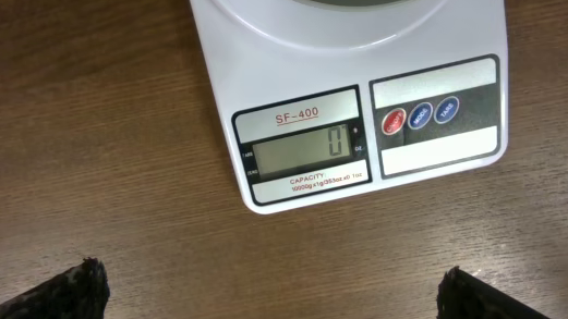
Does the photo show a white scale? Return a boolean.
true
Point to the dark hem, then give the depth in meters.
dark hem not found
